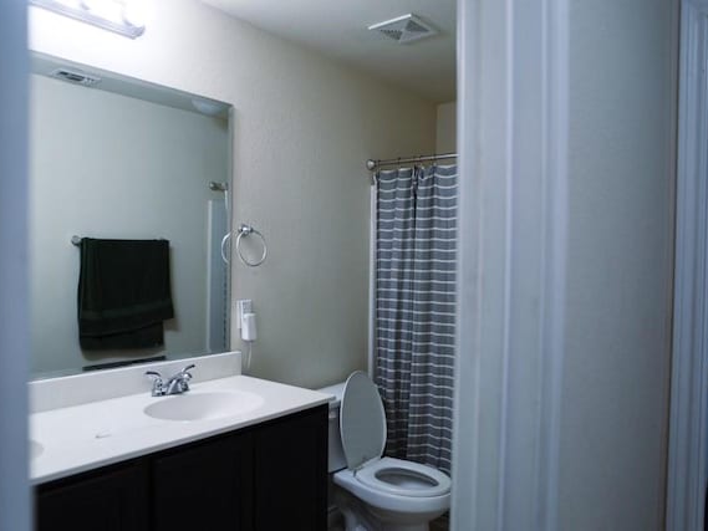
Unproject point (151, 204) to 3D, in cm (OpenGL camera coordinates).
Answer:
(-82, 25, -205)

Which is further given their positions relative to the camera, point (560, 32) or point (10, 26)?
point (560, 32)

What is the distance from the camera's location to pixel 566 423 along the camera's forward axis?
2.82ft

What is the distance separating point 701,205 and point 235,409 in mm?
1647

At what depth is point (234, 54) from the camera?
7.44 ft

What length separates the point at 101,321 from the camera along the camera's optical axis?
1.88 metres

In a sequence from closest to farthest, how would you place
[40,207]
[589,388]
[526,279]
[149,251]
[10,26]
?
[10,26] < [526,279] < [589,388] < [40,207] < [149,251]

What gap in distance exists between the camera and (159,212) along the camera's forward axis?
2.08 metres

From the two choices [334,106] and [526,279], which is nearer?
[526,279]

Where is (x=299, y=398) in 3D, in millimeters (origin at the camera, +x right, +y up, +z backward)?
(-204, -495, -1895)

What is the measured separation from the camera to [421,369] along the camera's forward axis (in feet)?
9.21

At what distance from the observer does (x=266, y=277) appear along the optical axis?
95.9 inches

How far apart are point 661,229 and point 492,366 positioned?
895 mm

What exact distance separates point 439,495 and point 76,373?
59.0 inches

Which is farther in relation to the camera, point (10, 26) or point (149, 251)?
point (149, 251)

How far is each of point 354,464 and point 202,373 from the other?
83 centimetres

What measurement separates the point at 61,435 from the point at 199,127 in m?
1.32

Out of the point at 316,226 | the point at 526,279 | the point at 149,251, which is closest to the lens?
the point at 526,279

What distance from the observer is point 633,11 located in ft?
3.88

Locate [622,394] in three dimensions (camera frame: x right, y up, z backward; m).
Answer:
(0.59, -0.28, -1.13)

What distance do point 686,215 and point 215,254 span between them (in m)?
1.72

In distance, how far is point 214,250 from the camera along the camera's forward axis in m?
2.22

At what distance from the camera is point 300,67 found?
102 inches
